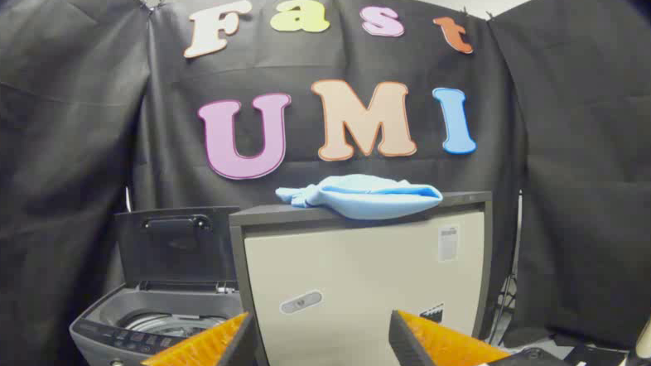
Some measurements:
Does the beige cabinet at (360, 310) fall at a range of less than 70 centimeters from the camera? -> yes
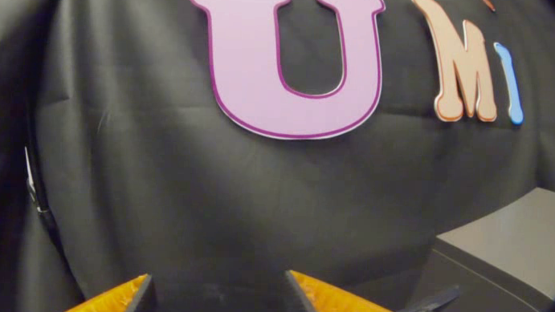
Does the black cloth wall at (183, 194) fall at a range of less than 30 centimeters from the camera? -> no
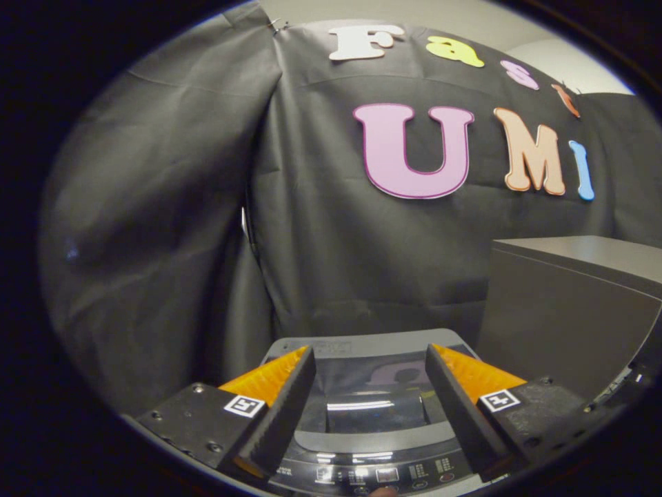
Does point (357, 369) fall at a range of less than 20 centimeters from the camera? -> no
